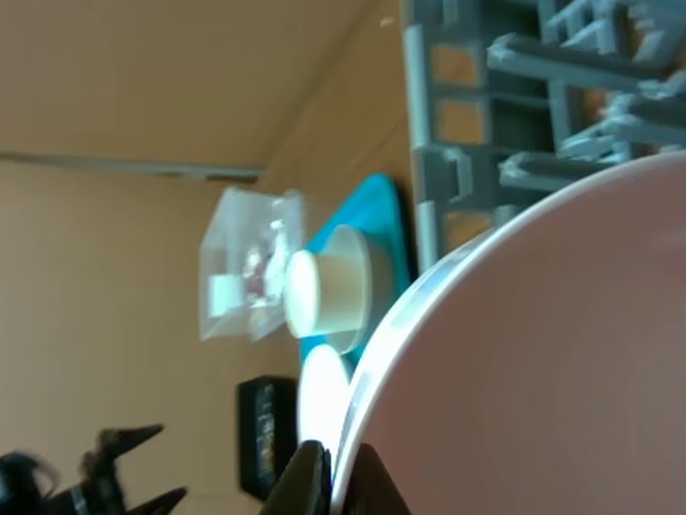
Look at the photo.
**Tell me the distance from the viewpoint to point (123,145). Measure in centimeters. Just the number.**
95.3

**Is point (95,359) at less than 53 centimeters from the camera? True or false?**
False.

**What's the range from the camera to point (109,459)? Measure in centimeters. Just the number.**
65.6

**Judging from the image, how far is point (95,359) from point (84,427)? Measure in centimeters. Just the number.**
13.0

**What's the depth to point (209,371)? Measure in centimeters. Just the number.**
113.8

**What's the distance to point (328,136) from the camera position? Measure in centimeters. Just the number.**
72.3

